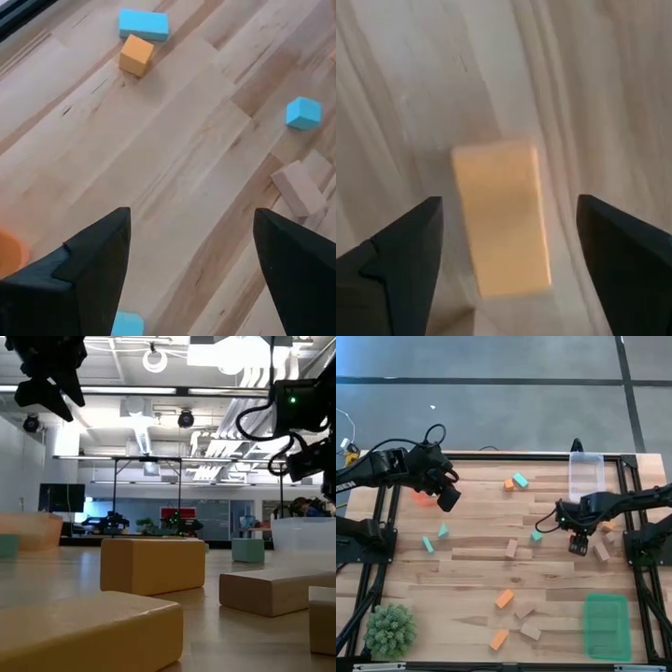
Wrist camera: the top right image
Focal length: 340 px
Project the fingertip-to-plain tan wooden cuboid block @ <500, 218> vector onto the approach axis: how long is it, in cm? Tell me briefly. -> Roughly 1.3 centimeters.
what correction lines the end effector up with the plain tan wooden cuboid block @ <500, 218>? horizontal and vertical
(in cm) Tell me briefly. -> 0.3 centimeters left and 1.2 centimeters down.
